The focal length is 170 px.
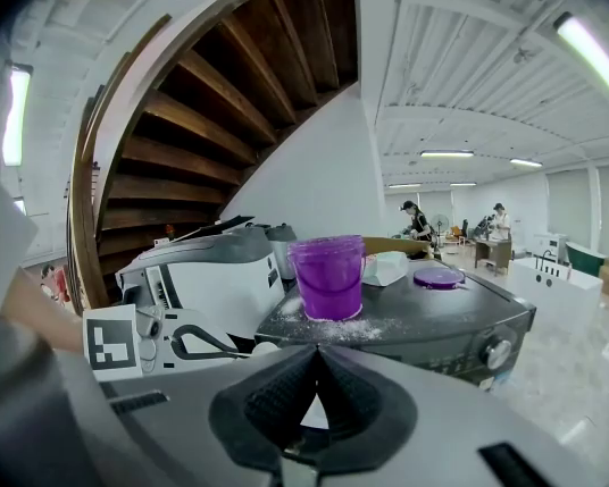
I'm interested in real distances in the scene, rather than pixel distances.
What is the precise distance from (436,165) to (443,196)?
121.9 cm

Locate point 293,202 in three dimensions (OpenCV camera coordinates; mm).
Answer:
(-111, -417, 1734)

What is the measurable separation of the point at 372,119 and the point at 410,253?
5.607 ft

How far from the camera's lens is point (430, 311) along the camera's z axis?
286 millimetres

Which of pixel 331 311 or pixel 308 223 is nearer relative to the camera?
pixel 331 311

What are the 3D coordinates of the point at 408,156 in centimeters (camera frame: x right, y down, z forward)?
(238.5, -211.7, 343.1)

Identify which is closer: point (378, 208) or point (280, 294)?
point (280, 294)

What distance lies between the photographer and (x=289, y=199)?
5.698 ft

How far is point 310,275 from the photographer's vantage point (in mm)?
327

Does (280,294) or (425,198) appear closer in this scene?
(280,294)

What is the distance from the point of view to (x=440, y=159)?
3.42 meters

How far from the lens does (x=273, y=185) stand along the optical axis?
1738 millimetres

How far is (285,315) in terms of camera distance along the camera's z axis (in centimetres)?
39.1

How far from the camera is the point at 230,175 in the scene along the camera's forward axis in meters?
1.60

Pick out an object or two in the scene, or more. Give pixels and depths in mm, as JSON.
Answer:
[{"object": "bucket", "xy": [330, 277], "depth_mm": 315}]

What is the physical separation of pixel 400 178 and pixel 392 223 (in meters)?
1.36

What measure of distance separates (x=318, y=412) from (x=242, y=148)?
1.79 metres

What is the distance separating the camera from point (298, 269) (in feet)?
1.14
